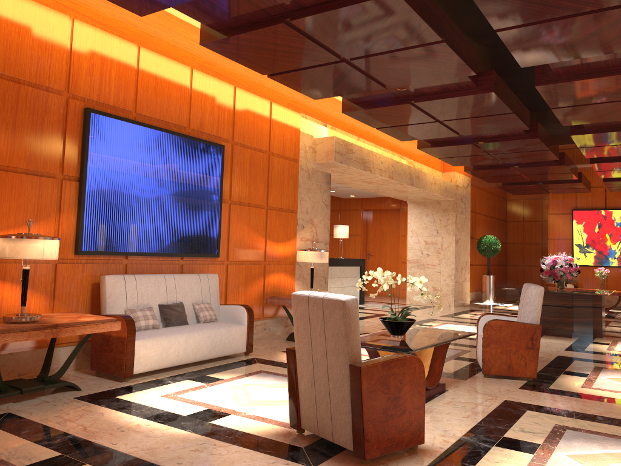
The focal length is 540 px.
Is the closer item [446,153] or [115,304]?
[115,304]

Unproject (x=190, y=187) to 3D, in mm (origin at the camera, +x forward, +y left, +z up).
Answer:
(6455, 1446, 285)

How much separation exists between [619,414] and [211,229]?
466cm

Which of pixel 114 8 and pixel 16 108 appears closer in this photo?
pixel 16 108

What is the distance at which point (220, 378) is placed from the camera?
202 inches

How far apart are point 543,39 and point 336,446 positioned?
404 centimetres

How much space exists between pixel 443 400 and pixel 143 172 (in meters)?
3.82

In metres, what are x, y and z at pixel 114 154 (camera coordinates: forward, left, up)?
(5.57, 2.03, 0.59)

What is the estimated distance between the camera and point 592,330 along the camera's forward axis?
887cm

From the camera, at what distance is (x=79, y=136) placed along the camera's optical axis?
530 centimetres

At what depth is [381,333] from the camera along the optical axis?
16.5ft

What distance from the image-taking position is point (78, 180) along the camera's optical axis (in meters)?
5.30

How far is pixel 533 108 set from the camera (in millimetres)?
10381

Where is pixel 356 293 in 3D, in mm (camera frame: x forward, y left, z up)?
(13422, -1144, -2044)

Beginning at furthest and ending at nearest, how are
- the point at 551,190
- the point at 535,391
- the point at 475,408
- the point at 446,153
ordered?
the point at 551,190, the point at 446,153, the point at 535,391, the point at 475,408

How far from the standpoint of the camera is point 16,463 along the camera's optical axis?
9.71 feet

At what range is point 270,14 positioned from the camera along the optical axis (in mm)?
4906

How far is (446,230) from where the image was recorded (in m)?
14.0

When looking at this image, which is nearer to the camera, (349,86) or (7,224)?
(7,224)

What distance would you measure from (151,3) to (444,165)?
10749 millimetres

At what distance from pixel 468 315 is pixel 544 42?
7.70 metres

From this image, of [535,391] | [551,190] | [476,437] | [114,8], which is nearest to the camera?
[476,437]

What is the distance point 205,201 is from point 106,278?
1.76 m
